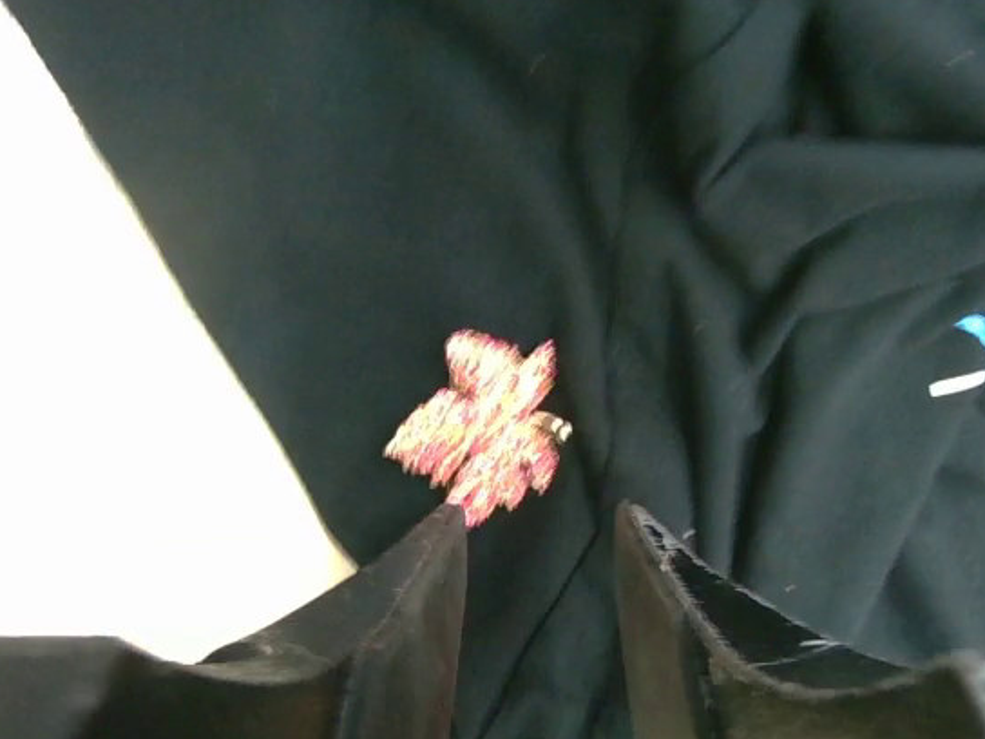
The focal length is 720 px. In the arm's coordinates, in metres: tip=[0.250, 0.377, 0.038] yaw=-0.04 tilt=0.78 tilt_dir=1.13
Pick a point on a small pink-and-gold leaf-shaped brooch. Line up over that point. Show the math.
Small pink-and-gold leaf-shaped brooch: pixel (477, 430)
Spot straight below the gripper: (510, 499)
Offset right in the image ≈ -0.009 m
Offset up in the image ≈ 0.017 m
Image right, in the arm's axes = (cos(yaw), sin(yaw)) = (cos(-0.04), sin(-0.04)) = (0.999, -0.040)
Image up, in the arm's axes = (-sin(yaw), cos(yaw)) = (0.040, 0.999)
Move = offset right * image right + offset up * image up = -0.009 * (0.999, -0.040) + 0.017 * (0.040, 0.999) = (-0.008, 0.017) m
Target = tip + move = (0.250, 0.377) + (-0.008, 0.017) = (0.242, 0.394) m
Length of the move = sqrt((-0.008)^2 + 0.017^2) = 0.019 m
Lined up before the move (within 0.02 m)? 0.019 < 0.02, so yes
